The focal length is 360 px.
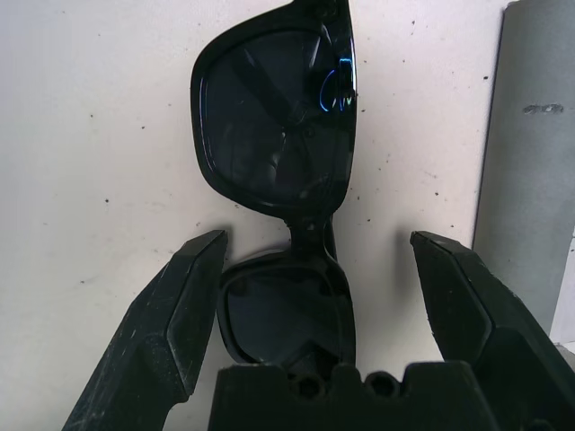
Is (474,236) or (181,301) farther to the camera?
(474,236)

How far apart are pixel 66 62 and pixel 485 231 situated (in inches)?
6.34

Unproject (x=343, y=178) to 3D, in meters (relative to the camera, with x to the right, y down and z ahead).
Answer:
(0.019, -0.012, 0.117)

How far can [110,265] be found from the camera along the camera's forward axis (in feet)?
0.421

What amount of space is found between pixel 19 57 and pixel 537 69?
6.38 inches

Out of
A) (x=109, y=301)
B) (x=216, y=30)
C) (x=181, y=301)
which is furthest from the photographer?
(x=109, y=301)

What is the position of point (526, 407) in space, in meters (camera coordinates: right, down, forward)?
(0.049, 0.039, 0.071)

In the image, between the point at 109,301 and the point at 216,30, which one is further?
the point at 109,301

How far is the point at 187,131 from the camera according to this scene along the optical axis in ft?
0.386

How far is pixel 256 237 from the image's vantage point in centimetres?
13.3

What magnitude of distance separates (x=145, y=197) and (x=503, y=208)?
132 mm

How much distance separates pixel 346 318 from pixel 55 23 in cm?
13.5

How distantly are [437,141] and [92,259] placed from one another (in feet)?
0.441

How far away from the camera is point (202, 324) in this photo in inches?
3.84

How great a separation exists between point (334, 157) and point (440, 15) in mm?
60

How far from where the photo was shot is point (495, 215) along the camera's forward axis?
0.136 metres

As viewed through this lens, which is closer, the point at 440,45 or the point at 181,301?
the point at 181,301

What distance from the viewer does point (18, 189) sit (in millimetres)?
115

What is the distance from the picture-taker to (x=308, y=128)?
0.373 feet

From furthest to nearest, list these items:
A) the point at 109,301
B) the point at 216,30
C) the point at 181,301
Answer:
the point at 109,301, the point at 216,30, the point at 181,301

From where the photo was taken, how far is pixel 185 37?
0.357 ft

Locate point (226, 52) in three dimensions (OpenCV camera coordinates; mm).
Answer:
(-18, -49, 108)

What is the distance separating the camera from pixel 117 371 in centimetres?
6.7
